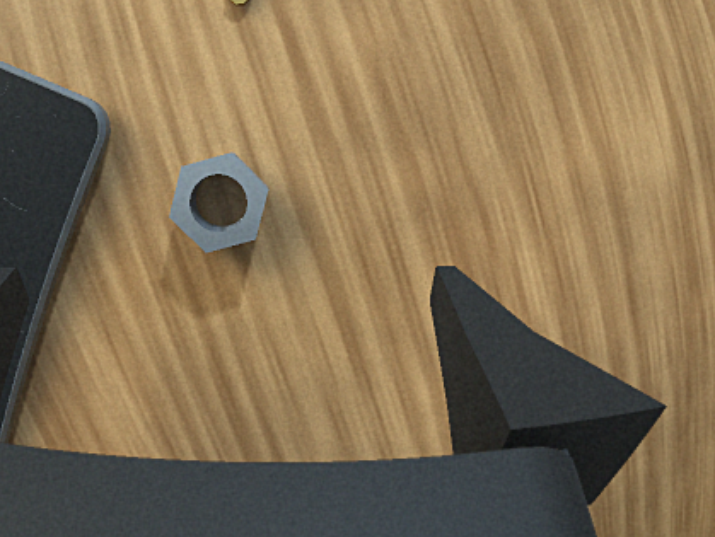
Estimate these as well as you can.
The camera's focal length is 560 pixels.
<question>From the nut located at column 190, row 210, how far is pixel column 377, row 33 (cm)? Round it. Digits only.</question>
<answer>8</answer>
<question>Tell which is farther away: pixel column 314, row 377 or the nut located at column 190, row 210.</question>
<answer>pixel column 314, row 377</answer>
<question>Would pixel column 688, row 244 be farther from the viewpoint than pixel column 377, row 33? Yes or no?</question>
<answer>Yes</answer>
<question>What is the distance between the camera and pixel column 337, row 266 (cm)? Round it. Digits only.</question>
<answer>18</answer>
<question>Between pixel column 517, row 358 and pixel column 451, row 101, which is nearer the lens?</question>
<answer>pixel column 517, row 358</answer>
